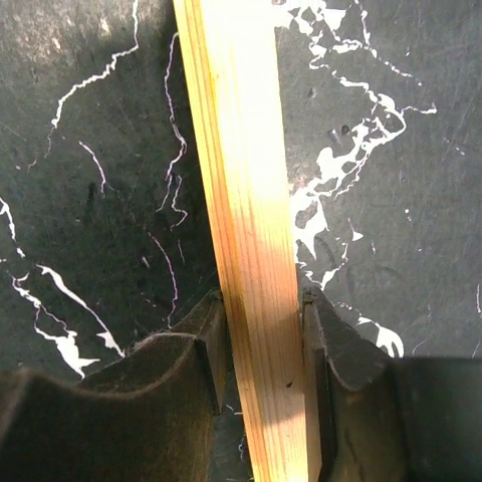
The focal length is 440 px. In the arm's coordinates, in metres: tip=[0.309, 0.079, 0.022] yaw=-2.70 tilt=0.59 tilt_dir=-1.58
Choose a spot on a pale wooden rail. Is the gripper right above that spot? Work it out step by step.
Pale wooden rail: at (235, 151)
Spot straight below the gripper: (266, 297)
Offset right in the picture ≈ -0.011 m
Offset up in the picture ≈ 0.052 m
Picture right, in the arm's axes = (cos(yaw), sin(yaw)) = (cos(-2.70), sin(-2.70)) = (-0.904, -0.427)
Picture up, in the arm's axes = (-sin(yaw), cos(yaw)) = (0.427, -0.904)
Move = offset right × picture right + offset up × picture up = -0.011 × (-0.904, -0.427) + 0.052 × (0.427, -0.904) = (0.032, -0.042) m
Target = tip + move = (0.309, 0.079) + (0.032, -0.042) = (0.341, 0.037) m
Length of the move = √(0.032² + (-0.042)²) = 0.053 m
Lined up (within 0.02 m)? 0.053 ≥ 0.02, so no
